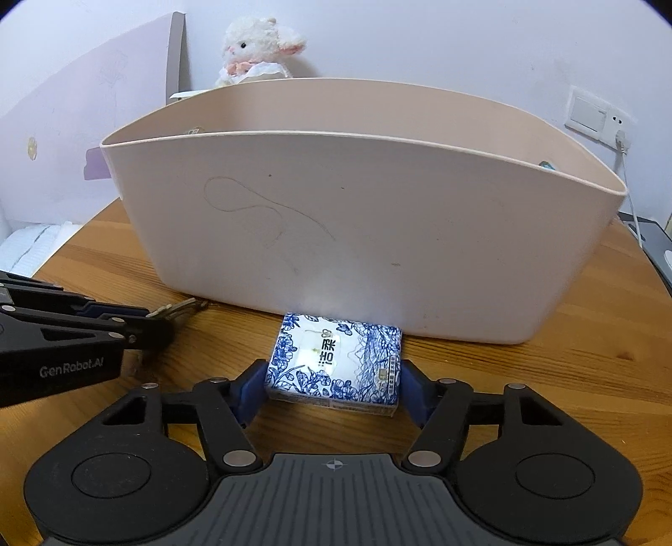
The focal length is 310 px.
Along the camera's viewing axis, the tissue pack at (336, 363) is 14 cm out.
Along the camera's viewing axis, point (309, 112) is 26 cm out.
Along the camera's viewing axis, point (182, 155) is 11 cm out.
